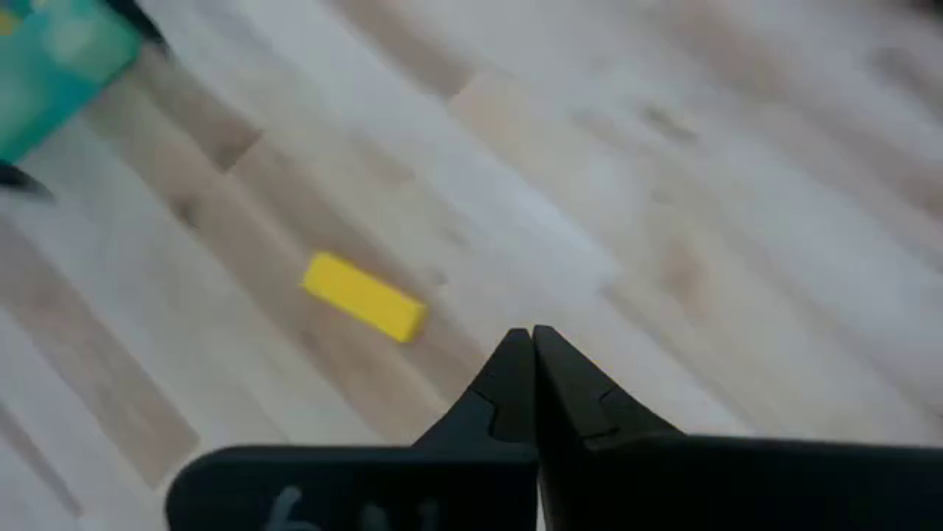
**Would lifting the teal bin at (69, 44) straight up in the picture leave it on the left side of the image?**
yes

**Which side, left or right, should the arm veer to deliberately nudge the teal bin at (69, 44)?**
left

